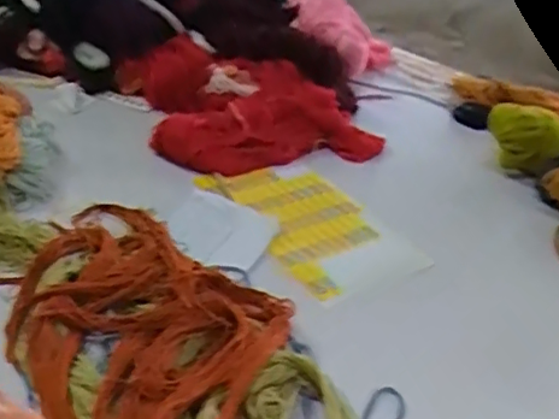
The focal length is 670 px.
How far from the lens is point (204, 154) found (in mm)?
804

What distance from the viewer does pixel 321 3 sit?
1.06 m

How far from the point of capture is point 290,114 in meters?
0.89

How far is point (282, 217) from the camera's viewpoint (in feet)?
2.50

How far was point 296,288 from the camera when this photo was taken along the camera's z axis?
0.67 m

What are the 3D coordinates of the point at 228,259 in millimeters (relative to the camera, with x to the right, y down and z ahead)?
(-52, 51, 686)

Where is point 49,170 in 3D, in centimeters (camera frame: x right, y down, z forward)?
(-25.3, -4.3, 73.6)

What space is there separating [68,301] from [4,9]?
0.57m

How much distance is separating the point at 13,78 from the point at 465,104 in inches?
26.99

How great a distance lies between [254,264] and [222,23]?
438mm

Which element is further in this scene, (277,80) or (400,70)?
(400,70)

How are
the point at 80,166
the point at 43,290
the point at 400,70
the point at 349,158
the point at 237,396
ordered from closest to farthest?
1. the point at 237,396
2. the point at 43,290
3. the point at 80,166
4. the point at 349,158
5. the point at 400,70

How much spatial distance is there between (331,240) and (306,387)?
230 mm

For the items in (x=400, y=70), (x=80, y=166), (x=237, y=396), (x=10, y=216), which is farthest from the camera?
(x=400, y=70)

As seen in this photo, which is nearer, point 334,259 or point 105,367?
point 105,367

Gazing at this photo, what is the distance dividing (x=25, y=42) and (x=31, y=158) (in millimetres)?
311

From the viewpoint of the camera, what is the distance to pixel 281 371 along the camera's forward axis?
53.6 centimetres

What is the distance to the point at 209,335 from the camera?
1.810 ft

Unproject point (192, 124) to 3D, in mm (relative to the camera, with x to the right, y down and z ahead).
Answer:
(-107, -104, 822)

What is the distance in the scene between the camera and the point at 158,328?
21.90 inches

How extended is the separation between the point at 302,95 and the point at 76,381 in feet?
1.73

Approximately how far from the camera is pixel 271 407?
50.8 centimetres

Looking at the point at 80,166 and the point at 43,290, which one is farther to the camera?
the point at 80,166
